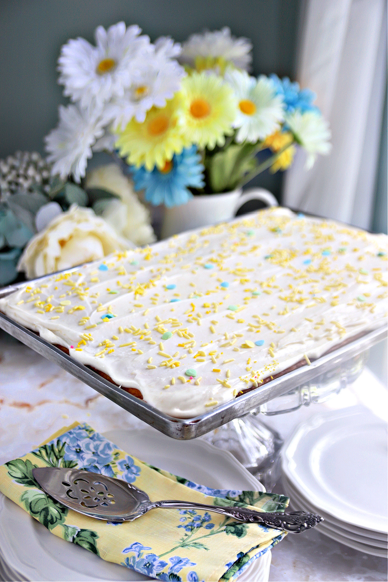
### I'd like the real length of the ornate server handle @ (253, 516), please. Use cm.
14.6cm

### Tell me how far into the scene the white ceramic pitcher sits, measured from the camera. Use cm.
114.0cm

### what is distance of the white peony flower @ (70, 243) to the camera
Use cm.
98.0cm

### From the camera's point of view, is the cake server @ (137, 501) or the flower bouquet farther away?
the flower bouquet

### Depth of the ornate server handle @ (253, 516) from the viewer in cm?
68.9cm

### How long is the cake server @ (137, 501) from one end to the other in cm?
25.4cm

